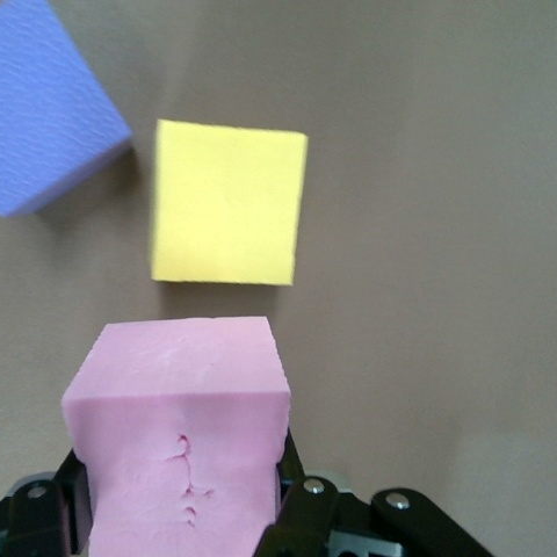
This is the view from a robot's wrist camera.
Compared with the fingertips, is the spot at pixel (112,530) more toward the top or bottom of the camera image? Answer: bottom
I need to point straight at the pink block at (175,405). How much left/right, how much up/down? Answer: 0.0 cm left, 3.3 cm up
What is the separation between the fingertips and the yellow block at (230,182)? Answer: 10.0 cm
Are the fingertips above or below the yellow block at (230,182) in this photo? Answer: below
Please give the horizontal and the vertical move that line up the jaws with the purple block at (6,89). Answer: 6.5 cm left, 12.8 cm up
